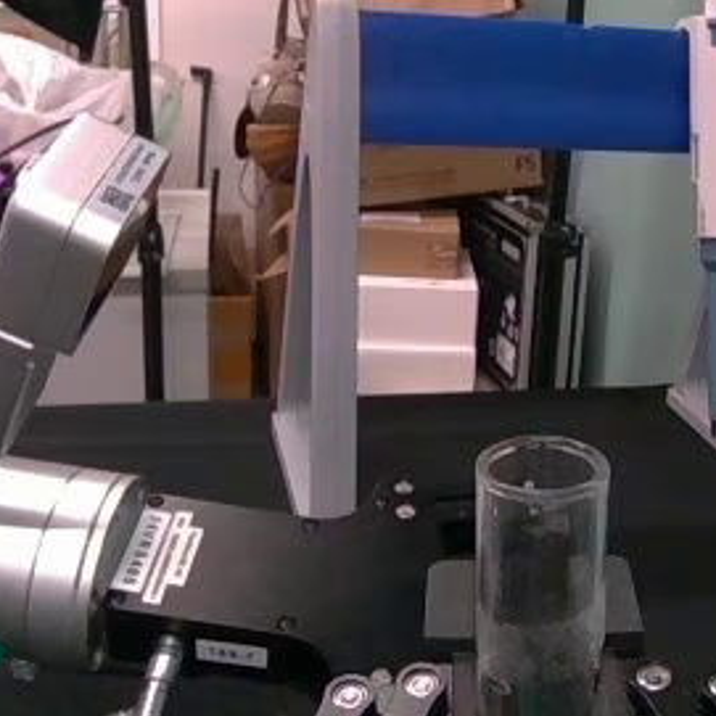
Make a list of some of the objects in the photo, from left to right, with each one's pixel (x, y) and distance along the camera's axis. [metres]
1. cardboard box: [231, 318]; 2.092 m
2. white box: [384, 368]; 1.771 m
3. cardboard box: [389, 175]; 1.866 m
4. cardboard box: [416, 241]; 1.794 m
5. white box: [418, 313]; 1.754 m
6. black box: [529, 268]; 1.655 m

